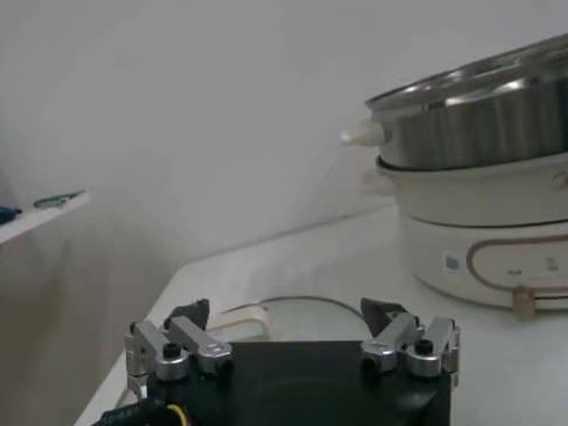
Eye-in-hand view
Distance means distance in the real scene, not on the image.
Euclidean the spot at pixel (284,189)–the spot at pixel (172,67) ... 311 mm
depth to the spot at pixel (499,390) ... 289 mm
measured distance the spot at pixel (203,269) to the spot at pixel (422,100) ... 526 mm
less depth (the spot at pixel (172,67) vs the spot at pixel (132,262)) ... The spot at pixel (172,67)
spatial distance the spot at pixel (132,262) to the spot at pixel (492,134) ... 724 mm
